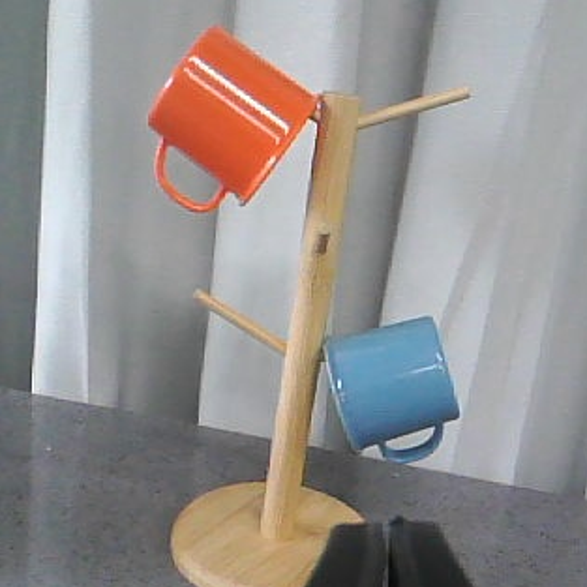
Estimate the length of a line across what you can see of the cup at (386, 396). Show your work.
Physical size ≈ 6.8 cm
Opposite edges: (338, 408), (451, 380)
Size in pixels = sqrt((451 - 338)^2 + (408 - 380)^2) = 116 px
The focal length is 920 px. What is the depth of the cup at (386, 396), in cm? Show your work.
Depth = focal length * physical size / size in pixels = 920 * 6.8 / 116 = 53.9 cm
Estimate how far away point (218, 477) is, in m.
0.671
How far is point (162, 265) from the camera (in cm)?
73.2
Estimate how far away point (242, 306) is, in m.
0.714
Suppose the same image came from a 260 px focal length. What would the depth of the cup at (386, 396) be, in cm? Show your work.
Depth = focal length * physical size / size in pixels = 260 * 6.8 / 116 = 15.2 cm
